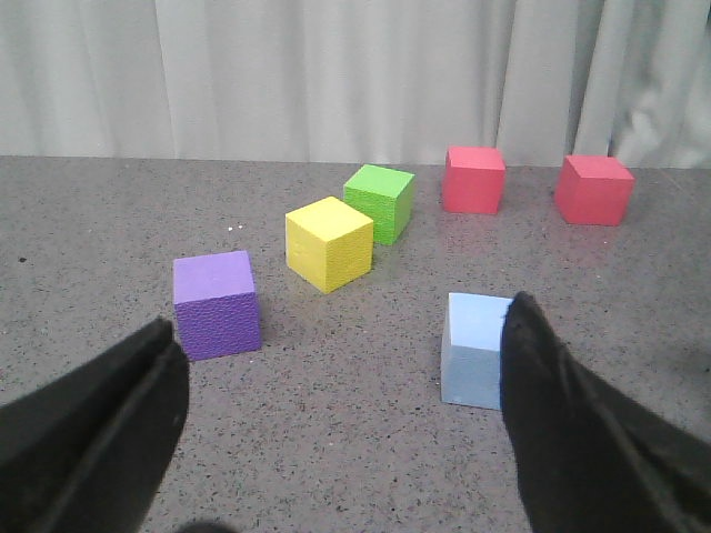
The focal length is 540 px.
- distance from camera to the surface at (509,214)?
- 25.8 inches.
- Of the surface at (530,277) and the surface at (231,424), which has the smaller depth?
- The surface at (231,424).
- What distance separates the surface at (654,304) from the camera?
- 20.4 inches.
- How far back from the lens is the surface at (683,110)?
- 29.3 inches.
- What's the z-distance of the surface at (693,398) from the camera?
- 16.6 inches.
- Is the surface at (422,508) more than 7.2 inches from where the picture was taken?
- Yes.
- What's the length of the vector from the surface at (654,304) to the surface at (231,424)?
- 15.7 inches.
